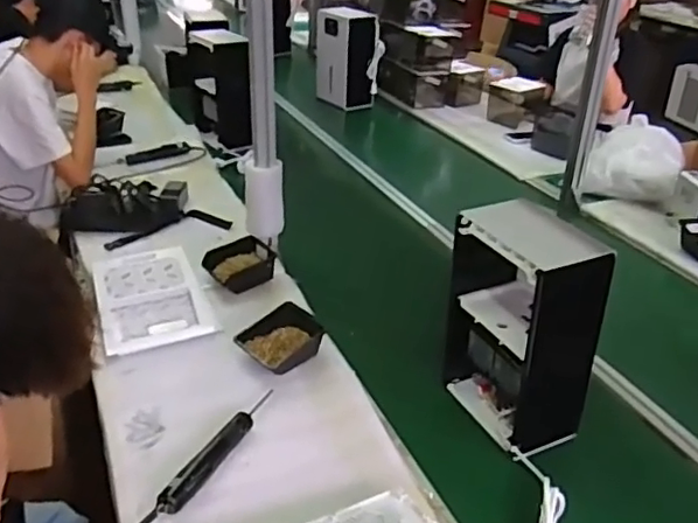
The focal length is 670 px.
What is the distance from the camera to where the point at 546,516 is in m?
0.942

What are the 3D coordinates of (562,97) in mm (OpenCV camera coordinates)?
(856, -659, 2692)

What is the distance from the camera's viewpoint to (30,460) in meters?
1.255

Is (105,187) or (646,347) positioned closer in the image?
(646,347)

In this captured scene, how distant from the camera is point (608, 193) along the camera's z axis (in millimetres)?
1876

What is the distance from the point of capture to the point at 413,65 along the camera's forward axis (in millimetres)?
2718

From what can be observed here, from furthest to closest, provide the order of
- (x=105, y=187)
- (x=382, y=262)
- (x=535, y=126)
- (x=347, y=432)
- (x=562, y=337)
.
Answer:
(x=535, y=126), (x=382, y=262), (x=105, y=187), (x=347, y=432), (x=562, y=337)

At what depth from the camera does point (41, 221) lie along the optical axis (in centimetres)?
204.7

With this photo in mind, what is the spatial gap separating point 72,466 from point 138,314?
0.362 metres

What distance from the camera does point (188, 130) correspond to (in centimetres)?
241.3

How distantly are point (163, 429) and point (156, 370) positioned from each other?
148 mm

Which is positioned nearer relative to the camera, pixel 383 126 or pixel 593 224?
pixel 593 224

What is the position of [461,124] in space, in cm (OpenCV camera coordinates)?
(44.3, -53.9, 263.5)

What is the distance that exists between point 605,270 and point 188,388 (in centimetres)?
72.6

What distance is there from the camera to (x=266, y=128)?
1.413 meters

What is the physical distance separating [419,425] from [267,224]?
0.604m

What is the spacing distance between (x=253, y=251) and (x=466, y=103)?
1.524m

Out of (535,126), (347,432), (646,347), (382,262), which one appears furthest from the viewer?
(535,126)

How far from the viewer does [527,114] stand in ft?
8.020

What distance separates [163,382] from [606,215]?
1.298m

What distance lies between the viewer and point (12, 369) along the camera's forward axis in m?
0.737

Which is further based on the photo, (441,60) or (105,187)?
(441,60)

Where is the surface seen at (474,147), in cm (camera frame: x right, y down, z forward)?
(47.6, -43.2, 254.3)
